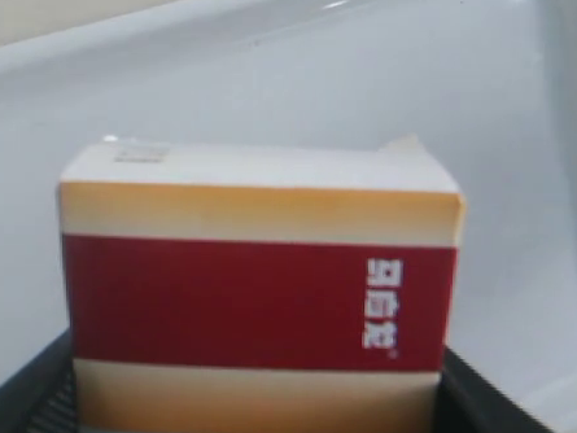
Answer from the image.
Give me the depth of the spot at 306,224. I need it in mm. 94 mm
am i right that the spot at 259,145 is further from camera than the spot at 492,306 no
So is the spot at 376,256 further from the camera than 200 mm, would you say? no
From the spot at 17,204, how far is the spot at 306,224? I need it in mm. 132 mm
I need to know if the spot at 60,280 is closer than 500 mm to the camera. yes
